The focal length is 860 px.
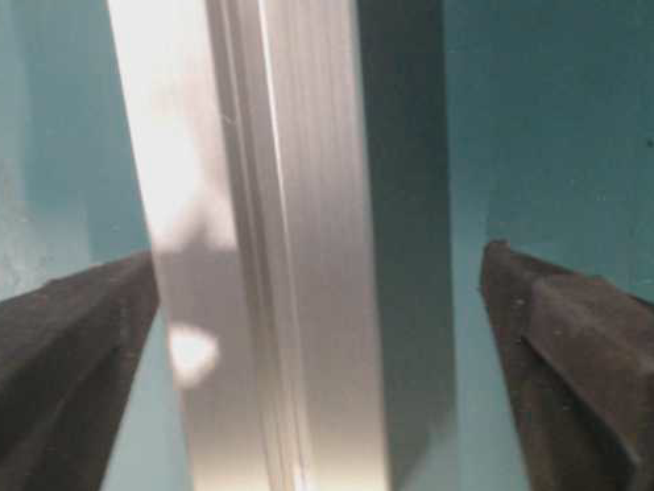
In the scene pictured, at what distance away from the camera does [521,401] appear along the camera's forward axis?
135 millimetres

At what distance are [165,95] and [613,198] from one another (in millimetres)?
97

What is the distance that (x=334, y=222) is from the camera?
0.111 m

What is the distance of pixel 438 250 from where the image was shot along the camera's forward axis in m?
0.167

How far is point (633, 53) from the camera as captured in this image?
6.20 inches

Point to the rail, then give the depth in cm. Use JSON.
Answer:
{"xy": [273, 215], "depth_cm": 11.4}

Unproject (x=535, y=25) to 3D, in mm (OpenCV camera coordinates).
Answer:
(37, -39, 154)

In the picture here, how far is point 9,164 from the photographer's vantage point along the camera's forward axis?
155 millimetres

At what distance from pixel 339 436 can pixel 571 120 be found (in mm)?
77

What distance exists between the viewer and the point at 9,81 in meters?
0.150

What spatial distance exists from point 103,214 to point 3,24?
0.038 metres

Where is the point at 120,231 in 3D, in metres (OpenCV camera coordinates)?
(-0.039, -0.003, 0.161)

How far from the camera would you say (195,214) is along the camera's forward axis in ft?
0.365

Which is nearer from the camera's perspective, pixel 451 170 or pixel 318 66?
pixel 318 66

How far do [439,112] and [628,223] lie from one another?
0.147 feet

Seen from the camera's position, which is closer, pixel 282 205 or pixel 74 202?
pixel 282 205

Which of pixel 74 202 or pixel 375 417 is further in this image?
pixel 74 202

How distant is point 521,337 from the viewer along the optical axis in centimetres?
13.4
